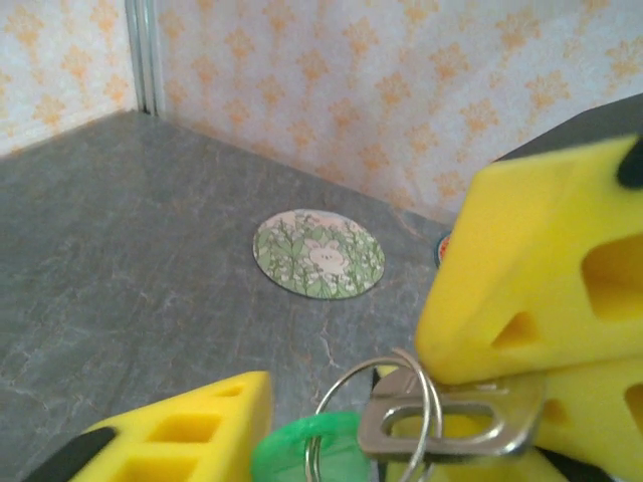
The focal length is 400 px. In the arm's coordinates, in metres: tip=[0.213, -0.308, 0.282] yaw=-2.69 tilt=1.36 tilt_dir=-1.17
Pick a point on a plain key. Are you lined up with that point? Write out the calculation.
Plain key: at (442, 427)
Going straight down, the gripper lands: below the picture
Error right in the picture: about 0.016 m
Error up in the picture: about -0.020 m (measured parallel to the ground, though from here the point appears above the landing spot)
Picture right, in the arm's axes = (cos(yaw), sin(yaw)) = (cos(-2.69), sin(-2.69)) = (-0.900, -0.436)
Picture up, in the arm's axes = (-sin(yaw), cos(yaw)) = (0.436, -0.900)
Move = error right * picture right + error up * picture up = 0.016 * (-0.900, -0.436) + (-0.020) * (0.436, -0.900) = (-0.023, 0.011) m
Goal = tip + move = (0.213, -0.308) + (-0.023, 0.011) = (0.190, -0.297) m
Length of the move = sqrt((-0.023)^2 + 0.011^2) = 0.025 m
Lined up (within 0.02 m)? 0.025 >= 0.02, so no
